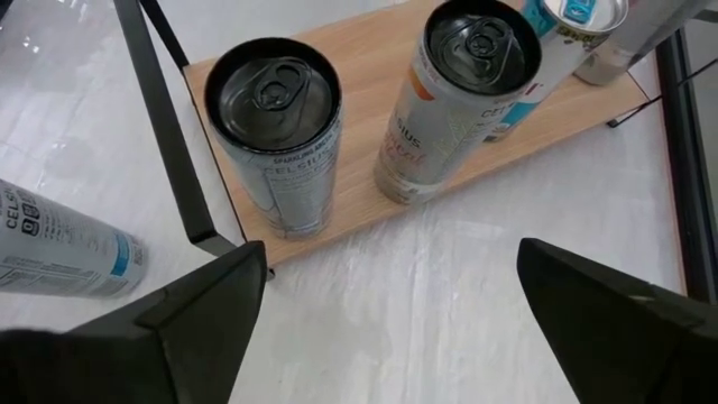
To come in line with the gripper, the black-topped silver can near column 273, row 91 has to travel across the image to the right.
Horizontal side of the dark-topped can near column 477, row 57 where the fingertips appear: left
